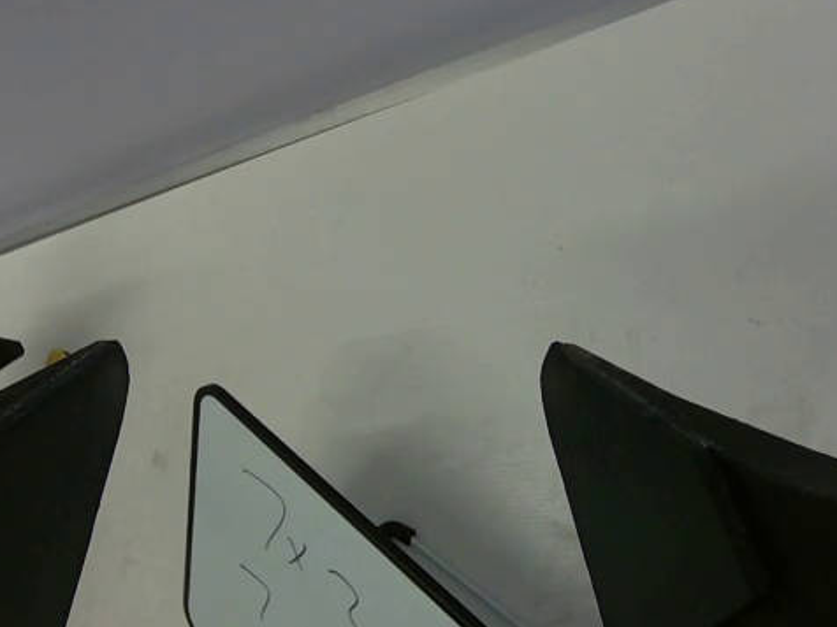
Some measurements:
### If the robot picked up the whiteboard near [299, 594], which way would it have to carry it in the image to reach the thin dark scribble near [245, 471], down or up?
Up

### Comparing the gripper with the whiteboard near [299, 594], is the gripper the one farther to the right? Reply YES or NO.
YES

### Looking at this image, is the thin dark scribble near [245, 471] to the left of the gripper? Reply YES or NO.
YES

